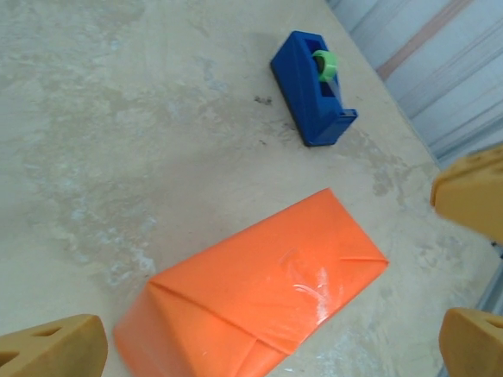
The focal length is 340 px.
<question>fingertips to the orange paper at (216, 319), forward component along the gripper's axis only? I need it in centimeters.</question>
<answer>5.2 centimeters.</answer>
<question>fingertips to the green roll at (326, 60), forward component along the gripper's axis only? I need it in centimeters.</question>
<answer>42.5 centimeters.</answer>
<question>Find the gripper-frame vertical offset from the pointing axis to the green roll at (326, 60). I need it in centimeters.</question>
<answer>Up: 4.6 centimeters.</answer>
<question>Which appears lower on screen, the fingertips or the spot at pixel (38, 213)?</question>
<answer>The fingertips.</answer>
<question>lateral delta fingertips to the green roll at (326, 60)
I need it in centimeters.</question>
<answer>Right: 7.7 centimeters.</answer>
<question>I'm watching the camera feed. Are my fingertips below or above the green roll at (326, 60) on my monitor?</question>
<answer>Below.</answer>
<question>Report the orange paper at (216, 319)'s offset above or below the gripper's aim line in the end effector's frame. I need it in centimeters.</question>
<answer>Down: 5.0 centimeters.</answer>
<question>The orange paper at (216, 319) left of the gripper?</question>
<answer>Yes.</answer>
